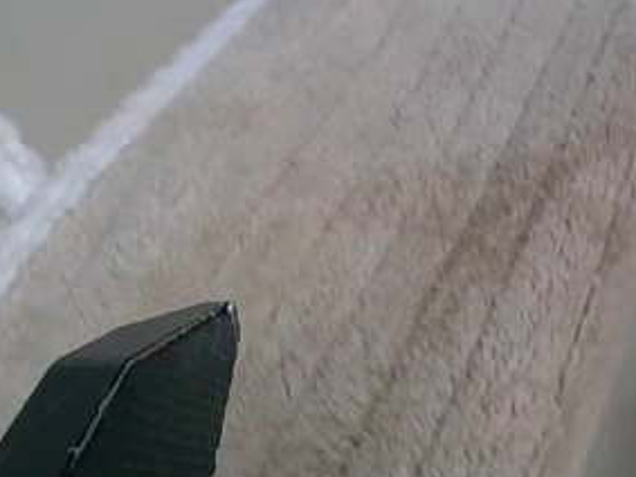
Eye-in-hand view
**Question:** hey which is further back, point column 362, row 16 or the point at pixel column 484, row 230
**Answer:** point column 362, row 16

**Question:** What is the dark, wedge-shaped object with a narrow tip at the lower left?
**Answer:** A gripper finger.

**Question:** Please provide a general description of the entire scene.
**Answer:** A beige, textured surface with darker streaks and brownish patches fills most of the view. A pale band runs along its edge at the upper left, with a plain greyish area beyond it. A dark, angular gripper finger extends into the view from the lower left.

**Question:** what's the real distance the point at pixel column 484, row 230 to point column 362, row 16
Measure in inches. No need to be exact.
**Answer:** 3

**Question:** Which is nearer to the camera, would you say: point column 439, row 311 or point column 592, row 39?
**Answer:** point column 439, row 311

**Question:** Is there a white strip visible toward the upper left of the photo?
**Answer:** Yes, there is.

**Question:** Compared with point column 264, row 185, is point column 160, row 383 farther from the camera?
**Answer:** no

